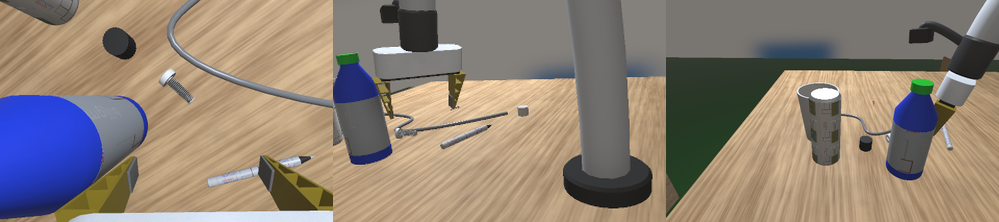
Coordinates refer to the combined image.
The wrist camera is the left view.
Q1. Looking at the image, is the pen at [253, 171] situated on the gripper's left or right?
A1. right

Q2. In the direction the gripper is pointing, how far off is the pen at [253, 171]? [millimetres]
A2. 38 mm

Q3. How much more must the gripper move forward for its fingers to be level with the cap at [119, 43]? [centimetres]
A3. 6.1 cm

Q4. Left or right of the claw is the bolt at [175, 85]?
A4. left

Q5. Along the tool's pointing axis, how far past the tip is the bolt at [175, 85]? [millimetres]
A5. 57 mm

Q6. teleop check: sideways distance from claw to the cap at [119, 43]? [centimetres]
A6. 7.2 cm to the left

